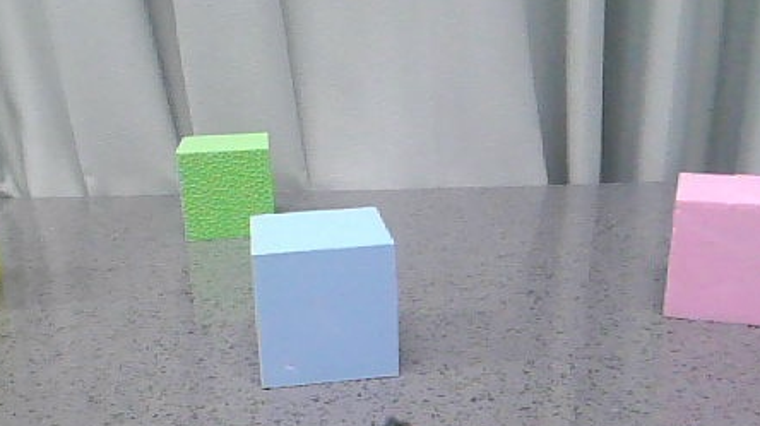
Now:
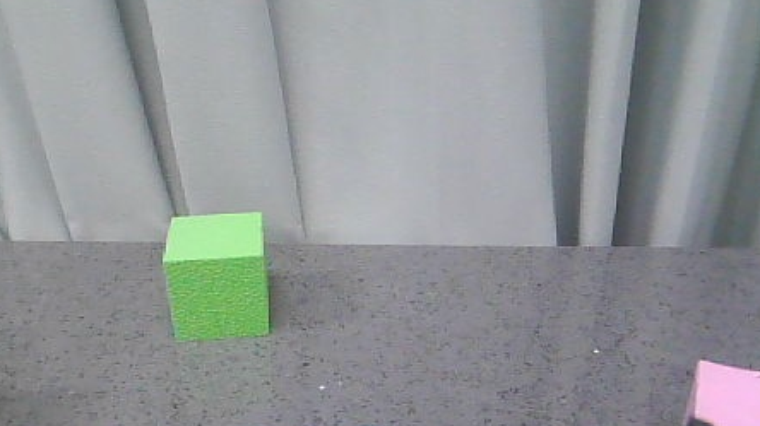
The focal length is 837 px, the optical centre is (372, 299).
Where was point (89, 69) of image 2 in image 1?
[111, 19]
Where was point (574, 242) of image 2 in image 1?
[564, 181]
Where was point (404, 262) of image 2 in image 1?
[403, 197]
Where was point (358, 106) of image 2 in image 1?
[356, 54]
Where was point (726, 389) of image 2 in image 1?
[706, 182]
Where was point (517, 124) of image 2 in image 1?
[503, 62]
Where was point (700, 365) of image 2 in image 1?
[682, 175]
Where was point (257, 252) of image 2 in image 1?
[264, 147]
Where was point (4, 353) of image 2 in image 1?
[22, 252]
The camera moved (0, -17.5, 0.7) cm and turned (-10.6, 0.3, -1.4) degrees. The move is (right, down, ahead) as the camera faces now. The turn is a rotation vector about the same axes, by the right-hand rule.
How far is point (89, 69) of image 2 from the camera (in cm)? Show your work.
In image 1: (111, 19)
Lens distortion: small
Without the rotation = (111, 19) rotated by (10.6, -0.3, 1.4) degrees = (93, -175)
Shift in y = -175 − 69 = -244 px
Pixels from centre = -175 − 299 = -474 px
Depth = (focal length × move down − pixels from centre × move ahead) / shift = (837 × (-17.5) − (-474) × 0.7) / (-244) = (-14647.5 − (-331.8)) / (-244) = -14315.7 / (-244) = 58.7 cm
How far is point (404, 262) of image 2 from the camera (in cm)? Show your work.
In image 1: (403, 197)
Lens distortion: small
Without the rotation = (403, 197) rotated by (10.6, -0.3, 1.4) degrees = (404, 35)
Shift in y = 35 − 262 = -227 px
Pixels from centre = 35 − 299 = -264 px
Depth = (focal length × move down − pixels from centre × move ahead) / shift = (837 × (-17.5) − (-264) × 0.7) / (-227) = (-14647.5 − (-184.8)) / (-227) = -14462.7 / (-227) = 63.7 cm
